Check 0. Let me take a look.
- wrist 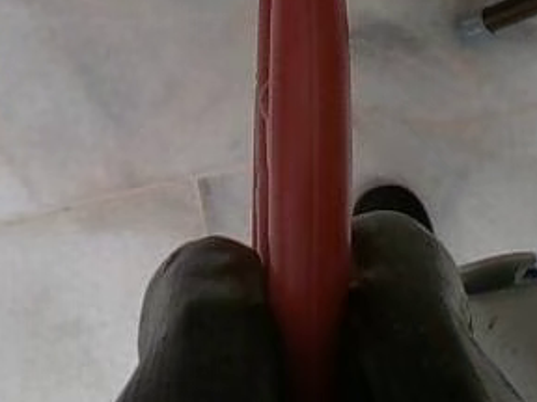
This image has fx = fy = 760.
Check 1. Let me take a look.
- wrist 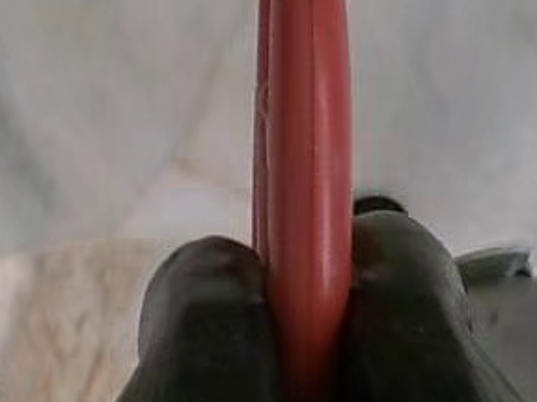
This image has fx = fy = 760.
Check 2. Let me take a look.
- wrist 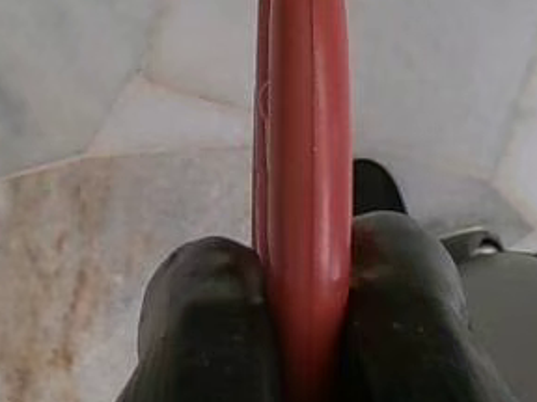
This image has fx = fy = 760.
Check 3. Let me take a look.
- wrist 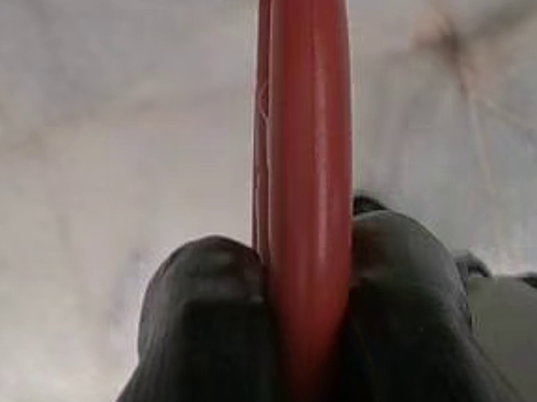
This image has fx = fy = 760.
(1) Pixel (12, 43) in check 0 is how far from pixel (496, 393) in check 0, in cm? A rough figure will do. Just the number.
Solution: 65
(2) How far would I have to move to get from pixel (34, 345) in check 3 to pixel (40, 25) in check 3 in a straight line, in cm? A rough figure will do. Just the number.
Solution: 28
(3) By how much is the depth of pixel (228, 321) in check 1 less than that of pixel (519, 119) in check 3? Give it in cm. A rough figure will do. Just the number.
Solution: 57
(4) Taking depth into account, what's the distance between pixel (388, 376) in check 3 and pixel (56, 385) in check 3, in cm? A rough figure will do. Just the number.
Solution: 66
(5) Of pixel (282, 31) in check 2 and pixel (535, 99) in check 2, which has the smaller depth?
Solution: pixel (282, 31) in check 2
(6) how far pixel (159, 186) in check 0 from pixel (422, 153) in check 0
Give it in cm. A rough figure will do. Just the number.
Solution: 22
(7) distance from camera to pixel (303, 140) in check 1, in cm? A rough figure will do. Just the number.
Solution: 8
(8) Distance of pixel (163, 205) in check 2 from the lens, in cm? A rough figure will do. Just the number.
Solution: 65
